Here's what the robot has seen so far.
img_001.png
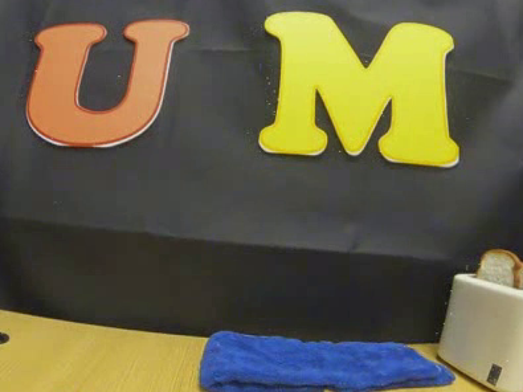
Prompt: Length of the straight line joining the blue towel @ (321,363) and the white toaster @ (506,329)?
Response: 251 mm

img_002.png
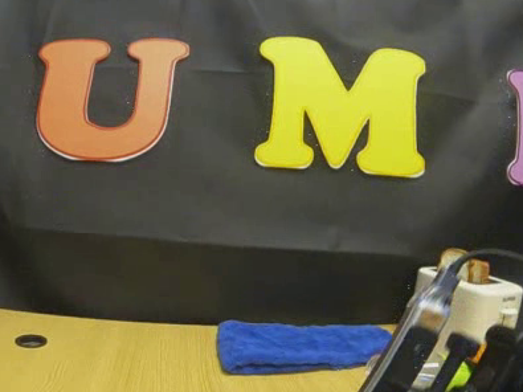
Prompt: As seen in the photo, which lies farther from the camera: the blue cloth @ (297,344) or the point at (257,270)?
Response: the point at (257,270)

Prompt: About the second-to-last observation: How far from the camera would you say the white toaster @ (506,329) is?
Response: 457 mm

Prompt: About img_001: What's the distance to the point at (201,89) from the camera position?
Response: 698 mm

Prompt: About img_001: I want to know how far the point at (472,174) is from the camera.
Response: 658 mm

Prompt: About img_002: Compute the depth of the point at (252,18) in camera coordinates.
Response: 808 mm

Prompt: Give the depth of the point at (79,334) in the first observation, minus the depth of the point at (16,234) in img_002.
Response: -147 mm

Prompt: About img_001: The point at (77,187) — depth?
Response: 661 mm

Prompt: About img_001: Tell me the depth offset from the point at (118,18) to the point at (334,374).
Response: -268 mm

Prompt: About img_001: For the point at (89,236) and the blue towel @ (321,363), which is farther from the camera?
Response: the point at (89,236)

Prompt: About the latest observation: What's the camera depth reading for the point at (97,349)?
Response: 582 mm

